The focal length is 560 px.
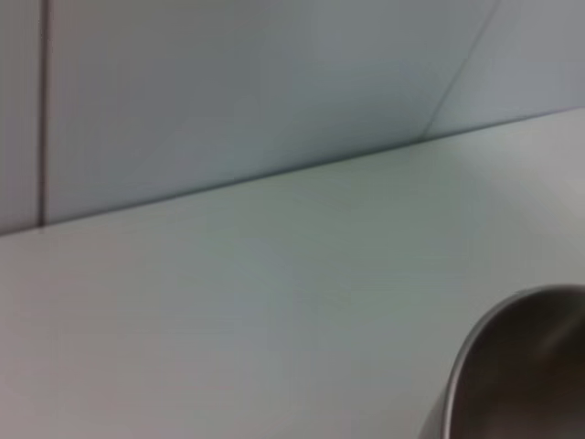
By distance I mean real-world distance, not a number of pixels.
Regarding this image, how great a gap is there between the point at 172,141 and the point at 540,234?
0.326 meters

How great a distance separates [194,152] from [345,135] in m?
0.152

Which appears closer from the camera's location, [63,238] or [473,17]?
[63,238]

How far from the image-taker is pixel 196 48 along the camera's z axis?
344 millimetres

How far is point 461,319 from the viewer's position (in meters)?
0.395

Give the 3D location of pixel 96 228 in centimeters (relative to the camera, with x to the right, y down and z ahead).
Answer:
(-12.5, 0.4, 36.9)

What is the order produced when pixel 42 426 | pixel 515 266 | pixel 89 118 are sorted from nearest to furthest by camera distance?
1. pixel 42 426
2. pixel 89 118
3. pixel 515 266

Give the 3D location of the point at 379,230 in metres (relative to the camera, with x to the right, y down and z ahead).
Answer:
(0.074, 0.007, 0.440)

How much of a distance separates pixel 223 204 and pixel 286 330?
0.114 metres

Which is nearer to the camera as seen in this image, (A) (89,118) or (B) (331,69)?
(A) (89,118)

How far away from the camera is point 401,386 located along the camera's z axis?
0.343 metres

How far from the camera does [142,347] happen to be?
1.044ft

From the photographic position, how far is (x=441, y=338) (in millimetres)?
378

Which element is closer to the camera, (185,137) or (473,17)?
(185,137)

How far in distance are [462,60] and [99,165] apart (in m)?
0.342

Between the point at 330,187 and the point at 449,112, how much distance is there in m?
0.180

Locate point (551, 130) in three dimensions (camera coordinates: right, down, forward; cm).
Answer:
(30.0, -10.4, 63.7)

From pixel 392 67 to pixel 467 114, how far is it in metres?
0.158

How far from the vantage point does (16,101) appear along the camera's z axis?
30.5 centimetres

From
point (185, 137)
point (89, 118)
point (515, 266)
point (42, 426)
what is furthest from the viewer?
point (515, 266)

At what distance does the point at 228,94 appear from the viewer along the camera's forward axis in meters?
0.385

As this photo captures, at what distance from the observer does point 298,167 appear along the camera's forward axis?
1.585 feet

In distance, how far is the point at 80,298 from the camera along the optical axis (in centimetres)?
33.0
